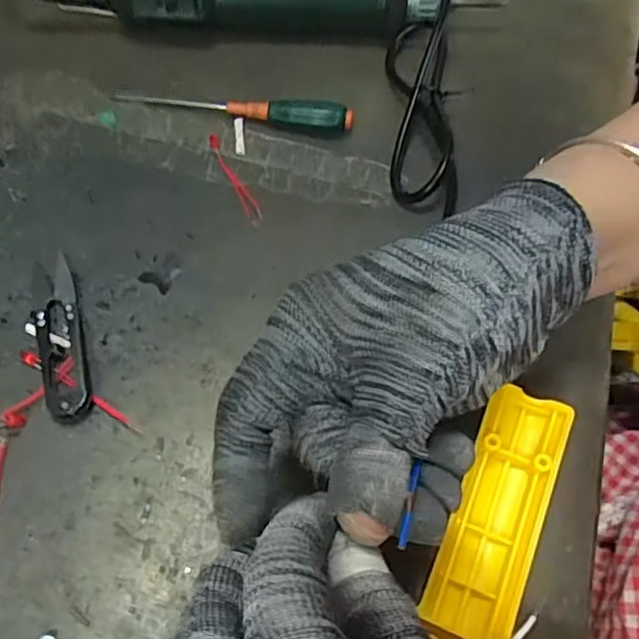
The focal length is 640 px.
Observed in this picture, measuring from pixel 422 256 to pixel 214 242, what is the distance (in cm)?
16.5

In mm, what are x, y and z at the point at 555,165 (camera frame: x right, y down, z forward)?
(90, -58, 252)

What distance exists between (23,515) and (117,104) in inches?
10.01

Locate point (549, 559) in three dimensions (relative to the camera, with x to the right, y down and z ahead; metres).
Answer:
(0.099, 0.103, 0.275)

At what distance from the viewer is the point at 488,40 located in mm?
459

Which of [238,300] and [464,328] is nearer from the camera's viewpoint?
[464,328]

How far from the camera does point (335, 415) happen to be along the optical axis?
8.81 inches

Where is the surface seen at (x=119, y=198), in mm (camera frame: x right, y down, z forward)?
(-112, -67, 357)

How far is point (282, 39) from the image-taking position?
17.23 inches

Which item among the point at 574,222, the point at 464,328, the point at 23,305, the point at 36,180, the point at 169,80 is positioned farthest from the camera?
the point at 169,80

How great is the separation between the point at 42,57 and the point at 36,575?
326 millimetres

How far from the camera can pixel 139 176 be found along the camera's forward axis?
367 mm

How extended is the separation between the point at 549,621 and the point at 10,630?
219 mm

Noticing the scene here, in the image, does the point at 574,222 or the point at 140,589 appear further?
the point at 140,589

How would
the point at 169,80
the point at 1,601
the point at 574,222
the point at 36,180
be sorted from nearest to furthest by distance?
the point at 574,222
the point at 1,601
the point at 36,180
the point at 169,80

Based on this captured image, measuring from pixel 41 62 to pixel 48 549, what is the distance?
31.3 centimetres

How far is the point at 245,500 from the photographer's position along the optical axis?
21.2cm

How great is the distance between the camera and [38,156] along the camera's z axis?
36.9 cm

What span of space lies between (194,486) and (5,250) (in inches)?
6.57

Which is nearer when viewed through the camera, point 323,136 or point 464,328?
point 464,328

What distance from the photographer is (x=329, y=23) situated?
0.435 meters

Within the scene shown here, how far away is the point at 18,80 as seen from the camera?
40.6 cm

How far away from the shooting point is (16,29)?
0.429 m
